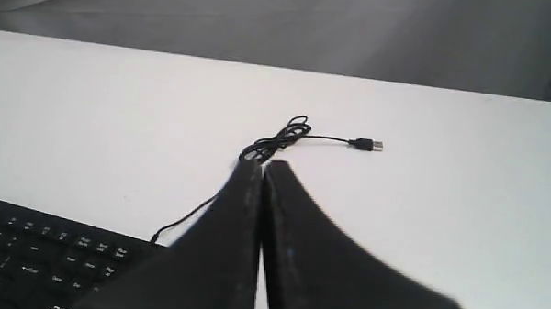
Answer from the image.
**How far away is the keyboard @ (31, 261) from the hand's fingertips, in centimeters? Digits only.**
36.8

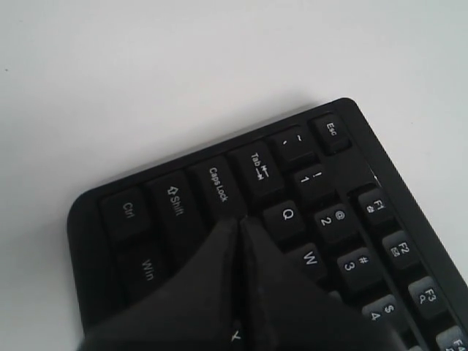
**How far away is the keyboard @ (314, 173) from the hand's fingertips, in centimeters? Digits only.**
5.6

